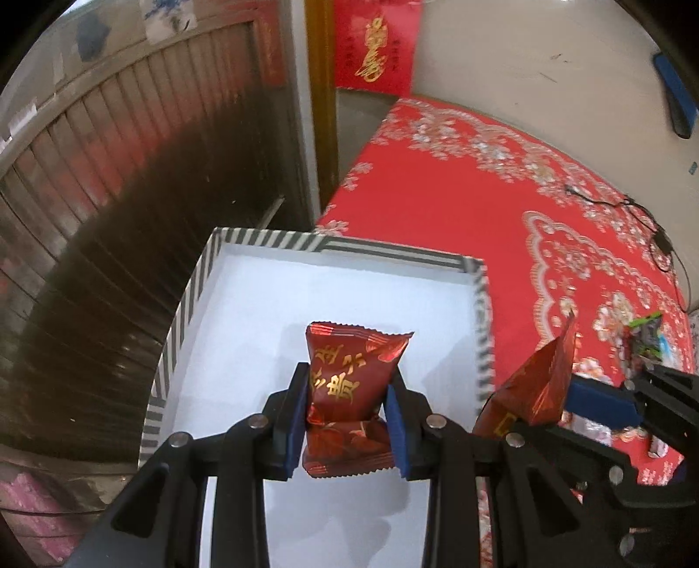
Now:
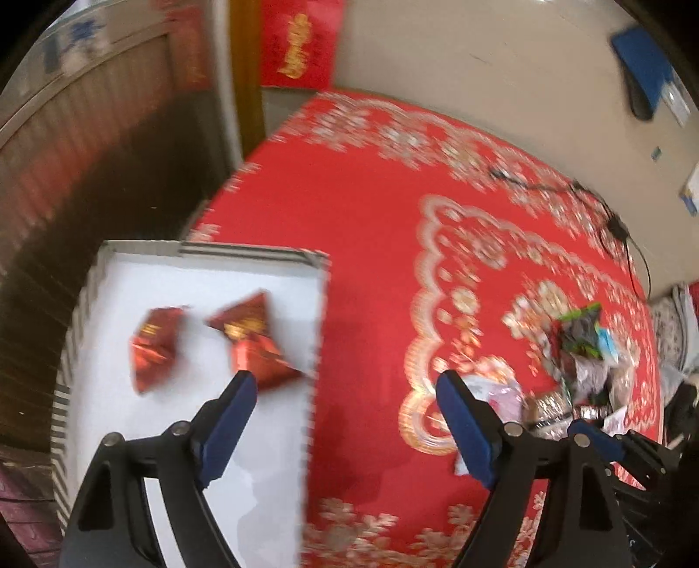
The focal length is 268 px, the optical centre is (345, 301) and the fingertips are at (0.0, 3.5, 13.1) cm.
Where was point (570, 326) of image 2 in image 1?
[639, 332]
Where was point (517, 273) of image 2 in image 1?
[598, 284]
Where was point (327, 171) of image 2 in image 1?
[437, 178]
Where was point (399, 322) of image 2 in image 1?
[527, 327]
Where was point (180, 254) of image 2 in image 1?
[320, 249]
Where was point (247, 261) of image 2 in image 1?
[394, 261]
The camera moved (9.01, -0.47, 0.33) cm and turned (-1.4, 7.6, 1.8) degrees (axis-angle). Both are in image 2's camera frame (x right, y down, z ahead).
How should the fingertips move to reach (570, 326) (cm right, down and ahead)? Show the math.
Match in image 1: (639, 332)
Lens distortion: too large to triangulate
Depth ≈ 21.0 cm
Right of the camera ≈ 24.0 cm
Down from the camera ≈ 2.7 cm
Offset = (right, down, depth) - fingertips = (24.0, 2.7, 21.0) - (0.0, 3.5, 13.1) = (24.0, -0.8, 7.9) cm
Between the fingers? no
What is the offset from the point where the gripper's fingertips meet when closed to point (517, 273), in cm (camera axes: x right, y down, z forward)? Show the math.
Match in image 1: (598, 284)
Lens distortion: too large to triangulate
Depth ≈ 26.1 cm
Right of the camera ≈ 19.6 cm
Down from the camera ≈ -3.1 cm
Offset = (right, down, depth) - fingertips = (19.6, -3.1, 26.1) - (0.0, 3.5, 13.1) = (19.6, -6.6, 13.0) cm
Between the fingers? no
